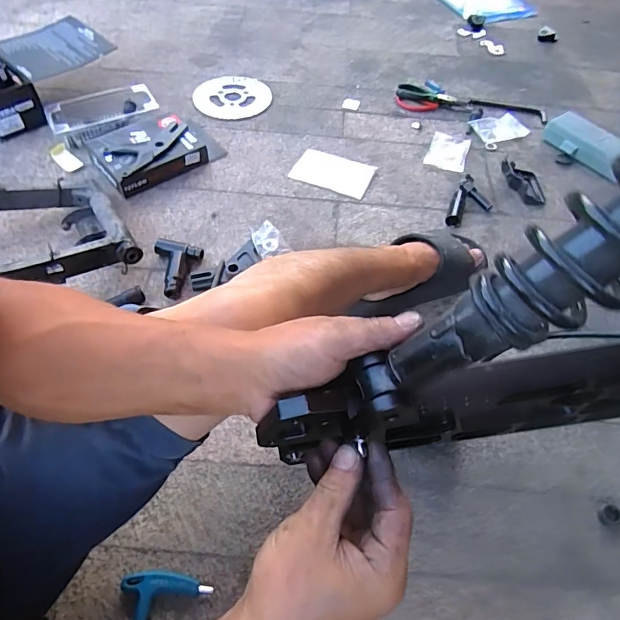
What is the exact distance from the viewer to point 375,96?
103.7 centimetres

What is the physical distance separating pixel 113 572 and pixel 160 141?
0.682m

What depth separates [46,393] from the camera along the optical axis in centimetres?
29.9

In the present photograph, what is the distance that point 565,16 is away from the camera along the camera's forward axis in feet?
4.420

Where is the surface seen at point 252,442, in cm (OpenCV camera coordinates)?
(-7.4, 16.8, 58.4)

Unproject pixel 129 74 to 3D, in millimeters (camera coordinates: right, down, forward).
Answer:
(-408, -532, 1036)

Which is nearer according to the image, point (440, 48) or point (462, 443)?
point (462, 443)

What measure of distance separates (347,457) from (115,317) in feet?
0.586

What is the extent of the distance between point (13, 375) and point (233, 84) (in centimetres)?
93.1

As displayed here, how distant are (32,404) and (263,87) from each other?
92.2 centimetres

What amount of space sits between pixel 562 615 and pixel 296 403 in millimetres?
434

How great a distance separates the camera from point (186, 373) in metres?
0.288

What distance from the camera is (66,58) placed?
901mm

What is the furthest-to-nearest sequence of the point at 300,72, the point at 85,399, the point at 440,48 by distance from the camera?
the point at 440,48 > the point at 300,72 > the point at 85,399

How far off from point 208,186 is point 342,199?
249 mm

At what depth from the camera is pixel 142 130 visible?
878 mm

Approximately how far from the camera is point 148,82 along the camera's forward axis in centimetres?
101.6

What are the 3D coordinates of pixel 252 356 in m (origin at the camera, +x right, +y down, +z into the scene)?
(-0.035, 0.028, 0.277)

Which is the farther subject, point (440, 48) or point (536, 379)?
point (440, 48)

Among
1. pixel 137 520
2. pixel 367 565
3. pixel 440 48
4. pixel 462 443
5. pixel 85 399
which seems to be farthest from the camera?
pixel 440 48

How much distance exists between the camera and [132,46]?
110.4 cm

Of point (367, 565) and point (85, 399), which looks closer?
point (367, 565)

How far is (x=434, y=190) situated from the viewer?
87.0 centimetres
